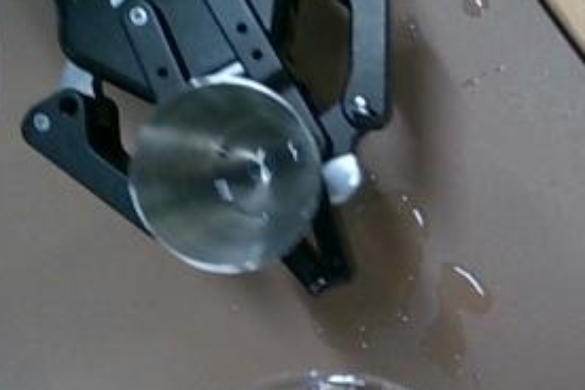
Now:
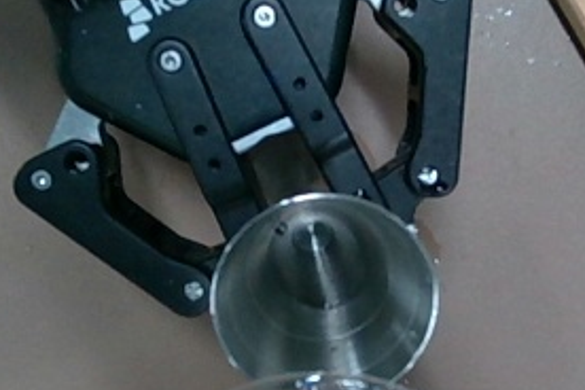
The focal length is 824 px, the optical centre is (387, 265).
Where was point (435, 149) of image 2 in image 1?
moved
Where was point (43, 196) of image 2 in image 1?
moved
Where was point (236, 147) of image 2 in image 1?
moved
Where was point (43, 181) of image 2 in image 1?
moved
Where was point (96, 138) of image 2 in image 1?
moved
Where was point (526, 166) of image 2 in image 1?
[570, 213]
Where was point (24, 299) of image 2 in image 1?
[149, 347]
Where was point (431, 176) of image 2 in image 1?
moved
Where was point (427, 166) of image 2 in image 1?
moved
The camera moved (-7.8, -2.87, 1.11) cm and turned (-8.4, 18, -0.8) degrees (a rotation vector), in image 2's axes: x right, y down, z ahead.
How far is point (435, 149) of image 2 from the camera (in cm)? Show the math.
Match in image 1: it moved, so can't triangulate
Estimated depth ~ 19.2 cm
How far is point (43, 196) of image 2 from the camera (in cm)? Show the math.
Match in image 1: it moved, so can't triangulate
Estimated depth ~ 18.4 cm
